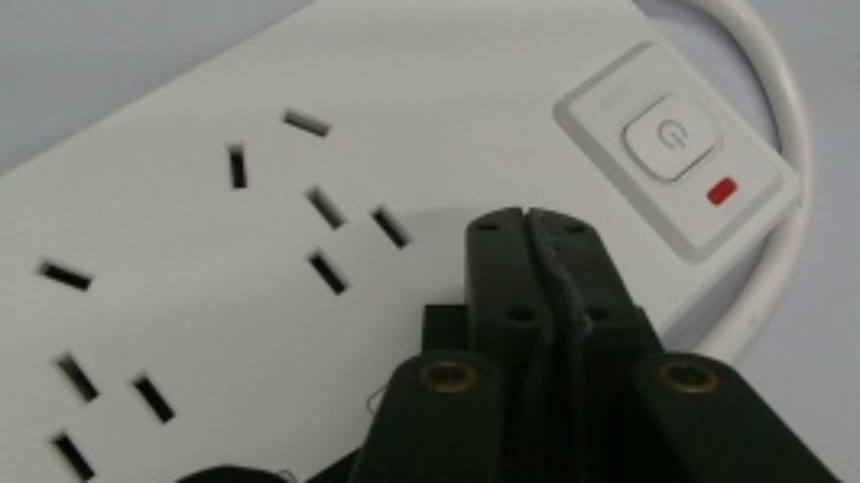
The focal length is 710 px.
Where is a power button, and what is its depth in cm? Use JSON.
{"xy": [676, 131], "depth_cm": 12.9}
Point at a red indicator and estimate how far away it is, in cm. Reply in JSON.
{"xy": [722, 189], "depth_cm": 12.8}
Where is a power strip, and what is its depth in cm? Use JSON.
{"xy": [134, 322], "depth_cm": 10.4}
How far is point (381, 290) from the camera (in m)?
0.112
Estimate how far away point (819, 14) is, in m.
0.183
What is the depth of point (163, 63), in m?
0.145
